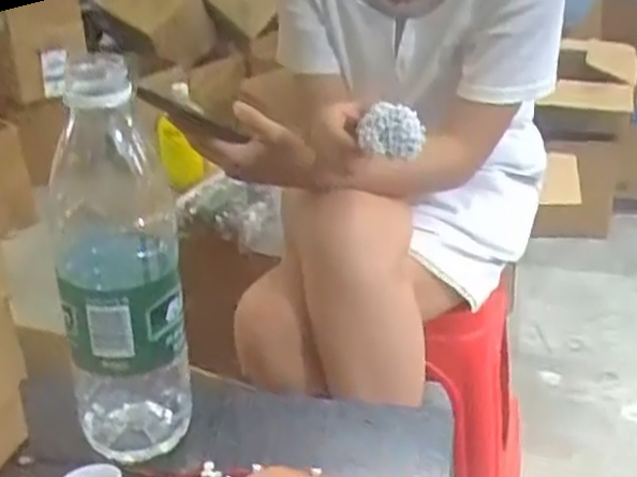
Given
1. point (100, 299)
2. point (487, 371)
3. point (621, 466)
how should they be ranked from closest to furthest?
point (100, 299)
point (487, 371)
point (621, 466)

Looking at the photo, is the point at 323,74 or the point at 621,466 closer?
the point at 323,74

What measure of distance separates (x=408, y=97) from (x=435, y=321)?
29.3 cm

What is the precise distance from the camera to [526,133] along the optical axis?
3.507 feet

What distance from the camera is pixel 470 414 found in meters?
1.174

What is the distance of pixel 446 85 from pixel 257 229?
21.55 inches

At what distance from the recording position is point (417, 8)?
3.129 ft

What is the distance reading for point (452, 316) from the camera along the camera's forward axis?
1075 mm

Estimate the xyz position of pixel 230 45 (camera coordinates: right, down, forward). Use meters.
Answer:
(-0.273, -0.596, 2.616)

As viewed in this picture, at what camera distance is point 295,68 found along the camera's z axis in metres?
1.088

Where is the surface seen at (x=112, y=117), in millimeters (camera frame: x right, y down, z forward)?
(-101, -59, 415)

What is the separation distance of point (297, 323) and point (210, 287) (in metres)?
0.595

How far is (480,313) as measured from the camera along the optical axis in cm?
109.4

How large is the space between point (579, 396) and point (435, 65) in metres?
0.862

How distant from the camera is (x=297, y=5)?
41.20 inches

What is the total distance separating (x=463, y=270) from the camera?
3.379ft

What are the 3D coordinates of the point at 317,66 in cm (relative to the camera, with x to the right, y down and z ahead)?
(-0.1, -21.6, 106.0)

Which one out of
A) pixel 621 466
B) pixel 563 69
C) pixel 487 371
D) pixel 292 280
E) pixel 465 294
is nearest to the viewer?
pixel 292 280

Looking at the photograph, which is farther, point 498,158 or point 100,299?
point 498,158

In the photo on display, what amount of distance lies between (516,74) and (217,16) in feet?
5.692

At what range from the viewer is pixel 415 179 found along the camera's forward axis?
93.3 cm

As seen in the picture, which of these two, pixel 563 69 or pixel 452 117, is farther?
pixel 563 69

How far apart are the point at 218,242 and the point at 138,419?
94.1 cm
